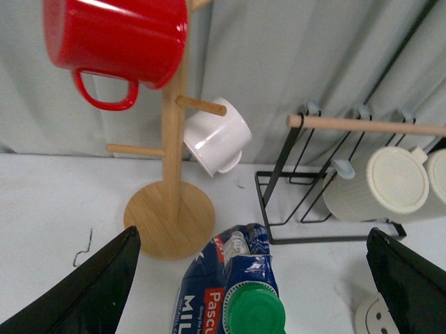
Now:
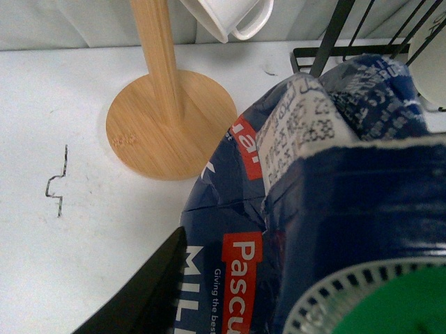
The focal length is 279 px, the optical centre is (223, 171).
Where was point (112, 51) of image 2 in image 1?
[130, 162]
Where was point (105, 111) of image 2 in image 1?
[122, 205]
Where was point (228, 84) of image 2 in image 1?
[211, 192]
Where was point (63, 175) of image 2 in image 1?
[87, 250]
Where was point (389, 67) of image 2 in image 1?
[261, 230]
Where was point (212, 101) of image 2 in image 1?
[199, 205]
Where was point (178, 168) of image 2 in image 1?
[172, 251]
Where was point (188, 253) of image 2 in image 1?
[186, 299]
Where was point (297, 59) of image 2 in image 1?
[259, 178]
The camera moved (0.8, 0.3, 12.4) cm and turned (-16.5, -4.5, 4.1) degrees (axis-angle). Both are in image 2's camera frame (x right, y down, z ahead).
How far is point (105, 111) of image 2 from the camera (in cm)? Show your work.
Same point in image 1: (122, 205)
Lens distortion: small
Without the rotation = (122, 205) rotated by (16.5, 4.5, -4.1) degrees = (146, 131)
Parallax in x = 146 - 105 = 41 px
Pixels from centre = 146 - 223 = -77 px
Depth = (focal length · move right - pixels from centre · move ahead) / parallax = (279 · 0.8 - (-77) · 12.4) / 41 = (223.2 - (-954.8)) / 41 = 1178 / 41 = 28.7 cm
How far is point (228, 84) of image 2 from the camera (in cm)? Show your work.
Same point in image 1: (211, 192)
Lens distortion: small
Without the rotation = (211, 192) rotated by (16.5, 4.5, -4.1) degrees = (232, 111)
Parallax in y = 111 - 84 = 27 px
Pixels from centre = 111 - 171 = -60 px
Depth = (focal length · move down - pixels from centre · move ahead) / parallax = (279 · 0.3 - (-60) · 12.4) / 27 = (83.7 - (-744)) / 27 = 827.7 / 27 = 30.7 cm
